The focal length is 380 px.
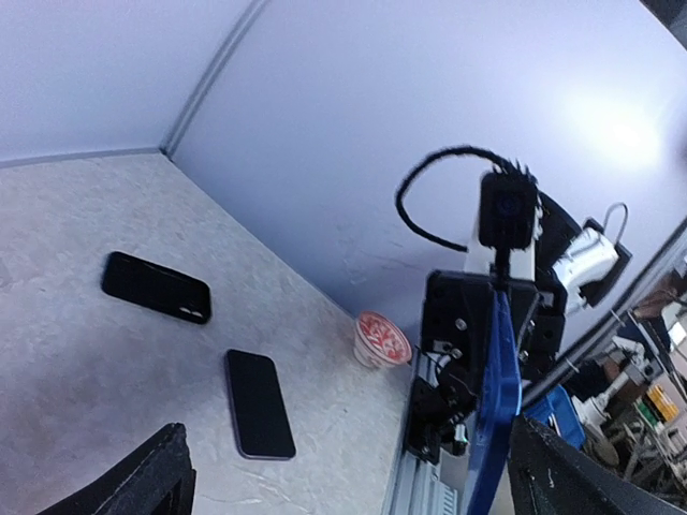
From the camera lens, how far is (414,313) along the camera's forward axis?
0.795 metres

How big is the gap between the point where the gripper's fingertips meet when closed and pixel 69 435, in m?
0.298

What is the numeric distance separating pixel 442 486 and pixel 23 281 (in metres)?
0.619

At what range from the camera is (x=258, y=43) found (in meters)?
0.721

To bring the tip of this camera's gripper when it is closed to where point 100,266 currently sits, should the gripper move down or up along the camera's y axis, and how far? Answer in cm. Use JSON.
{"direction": "up", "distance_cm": 4.0}

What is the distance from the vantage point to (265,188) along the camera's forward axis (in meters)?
0.804

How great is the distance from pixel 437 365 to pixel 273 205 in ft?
1.651

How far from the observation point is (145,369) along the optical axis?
13.96 inches

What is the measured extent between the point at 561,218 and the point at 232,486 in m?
0.402

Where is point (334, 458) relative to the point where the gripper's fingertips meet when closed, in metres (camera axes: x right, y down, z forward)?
(-0.014, 0.196, 0.329)

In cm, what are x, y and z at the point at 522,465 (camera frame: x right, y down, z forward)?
(4.8, 5.6, 8.4)

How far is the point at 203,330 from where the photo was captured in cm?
46.0

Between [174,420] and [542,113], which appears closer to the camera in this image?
[174,420]

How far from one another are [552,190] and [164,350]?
0.708 metres

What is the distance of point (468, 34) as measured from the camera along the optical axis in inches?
24.37

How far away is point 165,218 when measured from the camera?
0.587m

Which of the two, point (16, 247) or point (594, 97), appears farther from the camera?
point (594, 97)

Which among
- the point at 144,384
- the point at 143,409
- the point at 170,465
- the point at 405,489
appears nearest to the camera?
the point at 170,465

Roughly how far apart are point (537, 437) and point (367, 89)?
72.4 centimetres

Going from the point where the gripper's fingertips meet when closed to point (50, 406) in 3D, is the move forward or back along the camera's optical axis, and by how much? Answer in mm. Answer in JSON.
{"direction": "forward", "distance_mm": 153}

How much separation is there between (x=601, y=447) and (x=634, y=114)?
9.182 ft

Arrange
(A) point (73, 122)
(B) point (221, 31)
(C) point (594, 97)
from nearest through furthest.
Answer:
1. (A) point (73, 122)
2. (C) point (594, 97)
3. (B) point (221, 31)

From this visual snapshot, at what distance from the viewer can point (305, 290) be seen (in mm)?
712

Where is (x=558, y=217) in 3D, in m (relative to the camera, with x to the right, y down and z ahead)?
(0.195, -0.037, 0.308)

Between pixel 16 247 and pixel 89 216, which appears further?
pixel 89 216

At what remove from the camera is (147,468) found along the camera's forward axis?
2.76 inches

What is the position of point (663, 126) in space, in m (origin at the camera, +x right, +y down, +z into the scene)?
(0.659, -0.273, 0.554)
